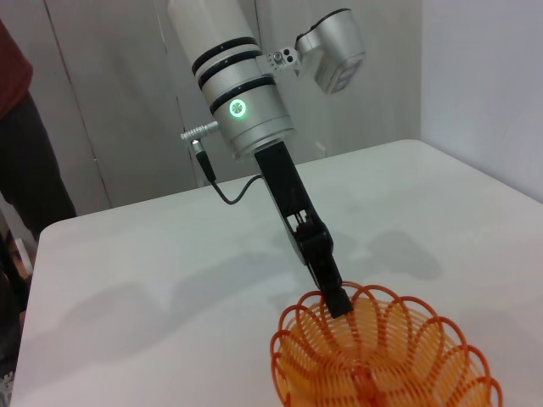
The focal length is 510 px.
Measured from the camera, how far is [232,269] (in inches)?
22.69

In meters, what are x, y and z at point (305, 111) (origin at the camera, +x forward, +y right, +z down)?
(1.747, 0.094, -0.319)

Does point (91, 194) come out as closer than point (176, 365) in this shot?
No

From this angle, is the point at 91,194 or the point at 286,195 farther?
the point at 91,194

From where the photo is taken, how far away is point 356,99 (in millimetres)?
1321

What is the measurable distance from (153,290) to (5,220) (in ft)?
5.535

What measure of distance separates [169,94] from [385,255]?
1.521 m

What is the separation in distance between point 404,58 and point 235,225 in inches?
23.70

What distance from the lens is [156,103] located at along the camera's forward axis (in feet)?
6.298

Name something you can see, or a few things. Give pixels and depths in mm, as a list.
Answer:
- basket [382, 355]: 391 mm

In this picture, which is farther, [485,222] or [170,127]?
[170,127]

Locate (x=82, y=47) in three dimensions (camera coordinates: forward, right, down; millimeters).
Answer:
(1767, -662, -539)

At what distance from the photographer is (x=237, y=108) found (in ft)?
1.143

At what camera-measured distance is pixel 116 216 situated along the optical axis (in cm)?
72.1

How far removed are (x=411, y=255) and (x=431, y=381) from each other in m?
0.212

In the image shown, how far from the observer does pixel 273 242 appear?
24.29 inches

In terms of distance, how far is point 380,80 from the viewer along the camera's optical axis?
1178mm

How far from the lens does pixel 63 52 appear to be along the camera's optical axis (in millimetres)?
1765
